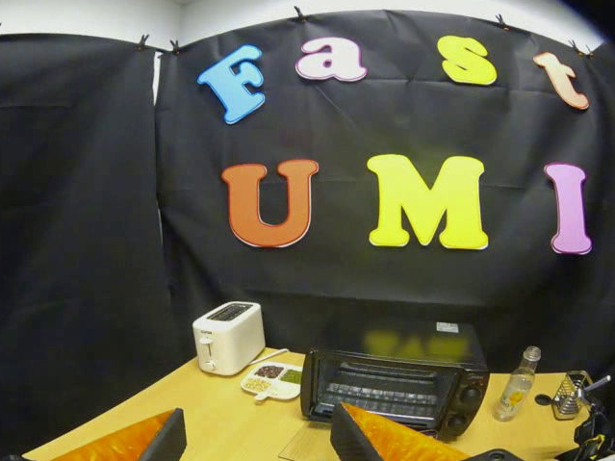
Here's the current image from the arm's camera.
Depth reading at the divided snack dish at <273, 378>? 0.670 m
Depth reading at the black electric oven at <394, 391>? 0.564 m
Depth reading at the white toaster at <227, 337>? 0.686 m
Depth reading at the surface at <67, 446>? 0.318 m
Depth reading at the surface at <352, 201>? 0.923 m
